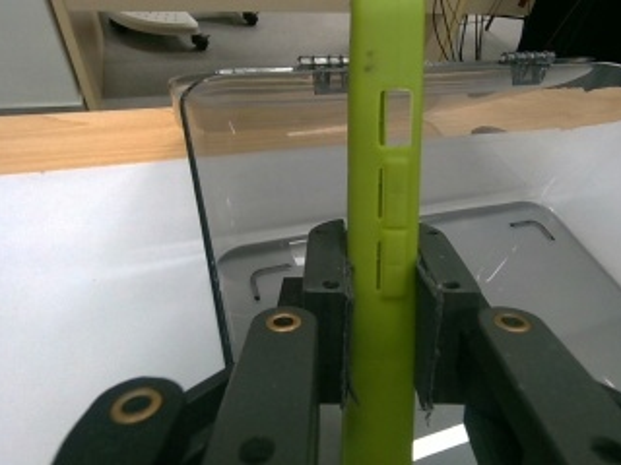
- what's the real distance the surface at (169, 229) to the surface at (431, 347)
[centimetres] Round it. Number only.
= 19
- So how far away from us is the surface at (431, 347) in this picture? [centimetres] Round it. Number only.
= 8
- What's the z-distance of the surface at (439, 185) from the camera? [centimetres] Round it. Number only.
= 26
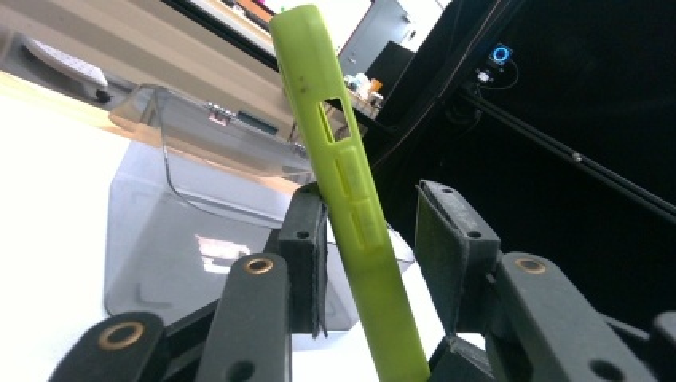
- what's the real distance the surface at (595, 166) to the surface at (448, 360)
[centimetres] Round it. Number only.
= 125
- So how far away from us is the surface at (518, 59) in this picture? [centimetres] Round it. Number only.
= 139
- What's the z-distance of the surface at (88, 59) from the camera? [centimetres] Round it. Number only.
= 120
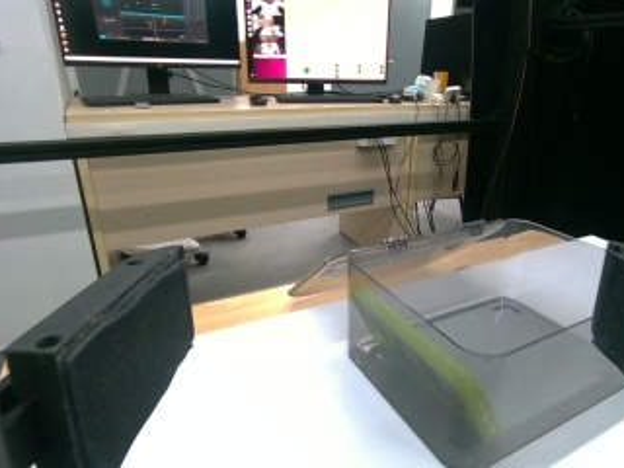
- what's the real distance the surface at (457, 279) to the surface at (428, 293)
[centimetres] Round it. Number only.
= 4
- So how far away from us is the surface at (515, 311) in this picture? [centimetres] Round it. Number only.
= 46
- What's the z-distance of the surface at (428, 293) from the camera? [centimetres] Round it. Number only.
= 44
